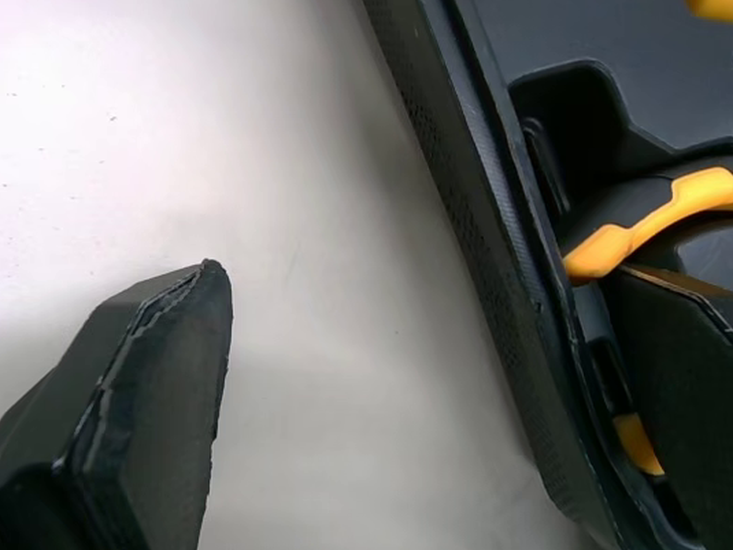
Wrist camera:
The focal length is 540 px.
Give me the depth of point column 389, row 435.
10.7 cm
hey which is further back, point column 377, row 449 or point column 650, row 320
Point column 377, row 449
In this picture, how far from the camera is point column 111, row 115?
9.7 cm
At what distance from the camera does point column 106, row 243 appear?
9.6 cm
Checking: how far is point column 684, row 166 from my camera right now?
9.3 cm
